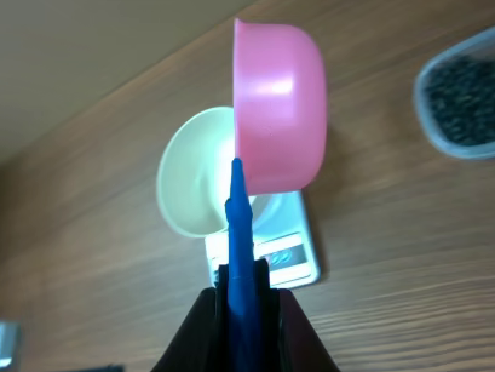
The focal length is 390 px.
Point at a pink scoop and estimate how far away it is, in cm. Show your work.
Position in the image: (278, 62)
Opposite edges: (280, 24), (280, 192)
Apparent size = 192 − 24 = 168 px
True size ≈ 6.3 cm
Depth = focal length × true size / apparent size = 390 × 6.3 / 168 = 14.6 cm
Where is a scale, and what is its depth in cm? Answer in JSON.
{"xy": [283, 245], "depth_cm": 49.6}
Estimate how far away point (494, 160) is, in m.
0.411
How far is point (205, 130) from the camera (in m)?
0.537
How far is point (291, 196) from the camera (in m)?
0.506
